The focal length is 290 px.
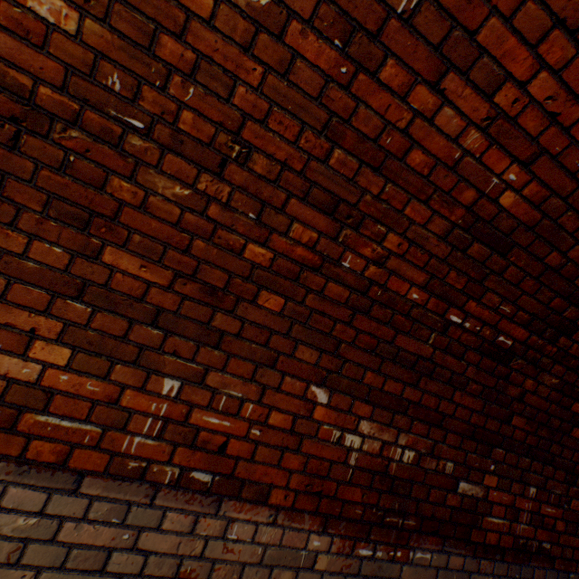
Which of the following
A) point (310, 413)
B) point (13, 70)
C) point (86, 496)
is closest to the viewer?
point (13, 70)

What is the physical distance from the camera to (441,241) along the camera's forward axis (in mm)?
1566

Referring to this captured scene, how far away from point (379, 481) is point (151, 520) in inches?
49.4

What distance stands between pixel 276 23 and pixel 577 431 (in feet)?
11.4

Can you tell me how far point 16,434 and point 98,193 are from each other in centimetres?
102

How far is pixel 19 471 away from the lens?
45.3 inches

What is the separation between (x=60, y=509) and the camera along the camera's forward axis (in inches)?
46.8

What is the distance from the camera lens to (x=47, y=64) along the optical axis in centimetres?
105

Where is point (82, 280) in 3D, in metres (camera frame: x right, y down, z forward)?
(-0.88, -0.04, 1.23)

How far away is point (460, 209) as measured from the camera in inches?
58.8

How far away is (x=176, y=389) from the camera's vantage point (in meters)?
1.37

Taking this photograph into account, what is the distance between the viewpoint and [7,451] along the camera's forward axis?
1142 mm

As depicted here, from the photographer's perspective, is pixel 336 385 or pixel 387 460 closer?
pixel 336 385

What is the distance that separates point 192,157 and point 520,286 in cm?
198

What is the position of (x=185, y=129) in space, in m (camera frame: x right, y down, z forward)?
(-0.43, -0.66, 1.19)

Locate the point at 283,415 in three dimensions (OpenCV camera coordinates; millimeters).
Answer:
(-31, 675, 1549)

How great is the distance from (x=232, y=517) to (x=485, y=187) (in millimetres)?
2064

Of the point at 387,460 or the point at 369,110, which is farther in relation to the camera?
the point at 387,460

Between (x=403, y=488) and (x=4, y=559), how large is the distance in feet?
6.38

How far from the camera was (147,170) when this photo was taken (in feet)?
4.00

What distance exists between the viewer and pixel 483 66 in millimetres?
1151

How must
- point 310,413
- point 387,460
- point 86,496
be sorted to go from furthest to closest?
point 387,460 → point 310,413 → point 86,496

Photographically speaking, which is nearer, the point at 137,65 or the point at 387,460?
the point at 137,65
